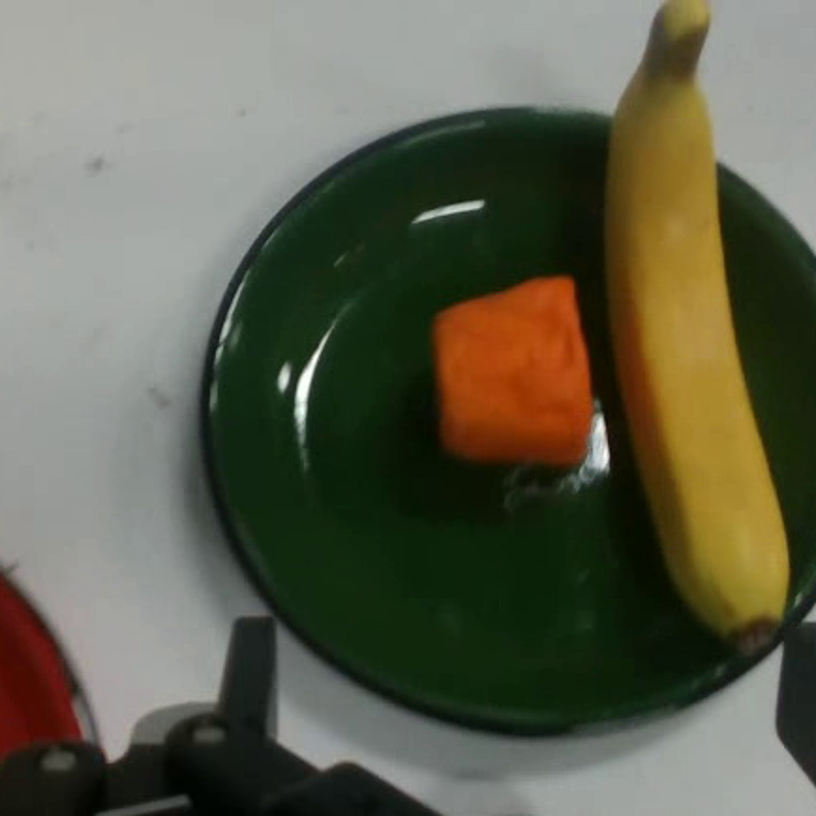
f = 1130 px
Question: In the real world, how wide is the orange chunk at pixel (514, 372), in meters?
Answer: 0.048 m

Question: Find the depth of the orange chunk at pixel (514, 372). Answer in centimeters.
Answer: 35.6 cm

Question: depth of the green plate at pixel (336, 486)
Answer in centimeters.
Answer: 40.1 cm

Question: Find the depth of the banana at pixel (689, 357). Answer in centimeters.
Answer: 37.1 cm

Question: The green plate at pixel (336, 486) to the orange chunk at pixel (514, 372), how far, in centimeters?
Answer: 8.1 cm

